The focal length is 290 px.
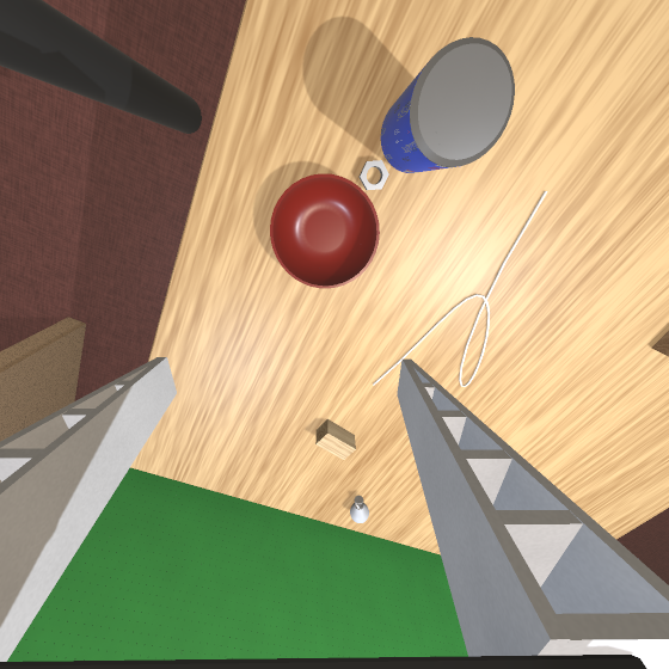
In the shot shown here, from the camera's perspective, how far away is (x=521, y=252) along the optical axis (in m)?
0.346

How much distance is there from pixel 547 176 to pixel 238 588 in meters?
0.692

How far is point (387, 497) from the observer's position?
1.810 ft

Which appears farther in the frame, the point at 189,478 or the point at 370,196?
the point at 189,478

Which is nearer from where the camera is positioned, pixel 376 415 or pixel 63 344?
pixel 376 415

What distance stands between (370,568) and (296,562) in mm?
159

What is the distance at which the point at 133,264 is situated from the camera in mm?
984

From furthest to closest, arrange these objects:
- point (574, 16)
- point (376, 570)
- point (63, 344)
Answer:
point (63, 344)
point (376, 570)
point (574, 16)

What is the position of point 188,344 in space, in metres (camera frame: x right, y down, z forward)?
(-0.197, 0.014, 0.392)

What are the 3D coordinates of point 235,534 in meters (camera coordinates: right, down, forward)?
(-0.173, 0.351, 0.510)

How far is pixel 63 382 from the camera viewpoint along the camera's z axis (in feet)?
3.611

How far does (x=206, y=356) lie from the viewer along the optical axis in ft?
1.316

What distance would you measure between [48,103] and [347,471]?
120.4 cm

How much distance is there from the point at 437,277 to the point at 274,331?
0.219 m

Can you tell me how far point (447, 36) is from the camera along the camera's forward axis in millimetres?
257

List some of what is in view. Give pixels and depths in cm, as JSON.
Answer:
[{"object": "bowl", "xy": [324, 231], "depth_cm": 32.6}, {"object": "bulb", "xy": [358, 510], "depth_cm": 52.4}, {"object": "nut", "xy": [382, 175], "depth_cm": 29.3}, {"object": "block", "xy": [335, 440], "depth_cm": 43.8}, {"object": "can", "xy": [450, 109], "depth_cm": 18.2}]

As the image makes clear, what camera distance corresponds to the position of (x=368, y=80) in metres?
0.270

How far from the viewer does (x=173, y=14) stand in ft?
2.332
